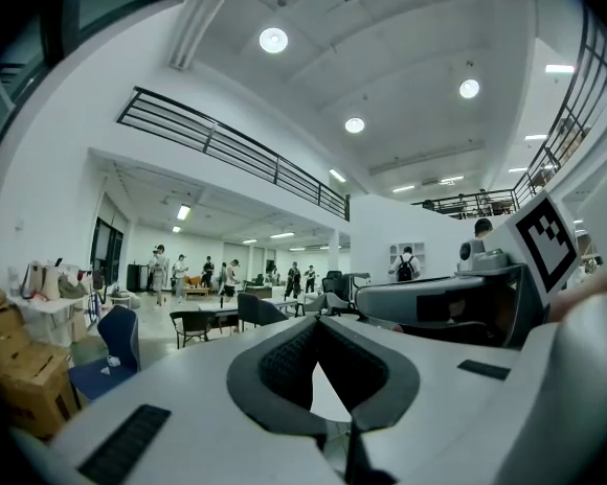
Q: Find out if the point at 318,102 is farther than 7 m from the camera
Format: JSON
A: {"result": false}
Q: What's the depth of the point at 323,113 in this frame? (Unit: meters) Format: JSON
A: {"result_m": 4.35}
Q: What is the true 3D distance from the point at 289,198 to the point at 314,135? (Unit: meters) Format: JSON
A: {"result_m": 2.52}
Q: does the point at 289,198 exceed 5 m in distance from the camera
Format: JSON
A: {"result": false}
